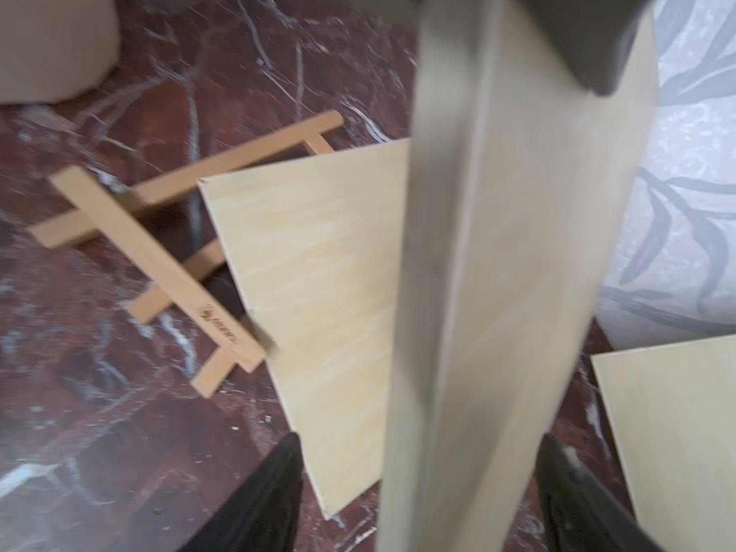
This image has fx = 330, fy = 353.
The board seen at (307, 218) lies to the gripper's left.
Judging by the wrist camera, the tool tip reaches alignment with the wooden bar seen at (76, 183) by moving up.
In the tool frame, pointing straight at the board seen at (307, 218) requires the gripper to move down.
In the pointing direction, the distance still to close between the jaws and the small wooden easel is 0.174 m.
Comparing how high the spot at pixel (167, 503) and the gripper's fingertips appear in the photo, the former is lower.
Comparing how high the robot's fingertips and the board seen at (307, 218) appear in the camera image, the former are lower.
